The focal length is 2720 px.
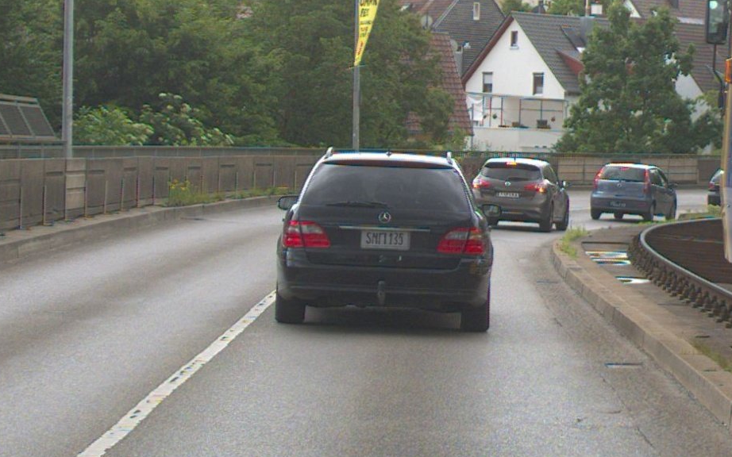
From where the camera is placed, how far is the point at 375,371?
18425mm

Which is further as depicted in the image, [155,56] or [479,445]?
[155,56]

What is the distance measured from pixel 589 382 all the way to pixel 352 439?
4362 mm

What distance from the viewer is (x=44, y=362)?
60.8ft

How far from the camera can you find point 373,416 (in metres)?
15.4

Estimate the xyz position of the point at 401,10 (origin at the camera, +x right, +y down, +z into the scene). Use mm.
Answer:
(1001, -6128, 76955)

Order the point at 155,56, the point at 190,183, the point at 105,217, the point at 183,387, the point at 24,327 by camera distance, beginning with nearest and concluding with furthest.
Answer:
1. the point at 183,387
2. the point at 24,327
3. the point at 105,217
4. the point at 190,183
5. the point at 155,56

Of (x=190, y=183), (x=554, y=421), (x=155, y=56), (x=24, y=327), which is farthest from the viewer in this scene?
(x=155, y=56)

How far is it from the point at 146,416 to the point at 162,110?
2503 inches

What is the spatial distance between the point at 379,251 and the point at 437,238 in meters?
0.57

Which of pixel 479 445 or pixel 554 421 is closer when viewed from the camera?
pixel 479 445

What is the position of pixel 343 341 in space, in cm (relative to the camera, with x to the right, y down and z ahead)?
(-18, 86, 2100)

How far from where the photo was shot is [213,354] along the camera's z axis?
19.5 meters

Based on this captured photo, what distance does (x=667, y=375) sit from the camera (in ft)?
62.1

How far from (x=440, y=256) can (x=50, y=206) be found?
15.0 meters

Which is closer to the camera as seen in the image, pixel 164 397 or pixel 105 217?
pixel 164 397

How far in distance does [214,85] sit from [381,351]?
57983mm

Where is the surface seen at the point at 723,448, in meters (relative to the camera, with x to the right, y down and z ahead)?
(1.85, 1.14, 14.05)

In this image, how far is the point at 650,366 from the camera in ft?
65.0

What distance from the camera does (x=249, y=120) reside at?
78.4 m

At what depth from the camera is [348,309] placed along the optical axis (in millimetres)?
21662

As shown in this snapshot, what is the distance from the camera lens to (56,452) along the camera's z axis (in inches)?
524

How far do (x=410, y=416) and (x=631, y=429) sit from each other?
50.9 inches
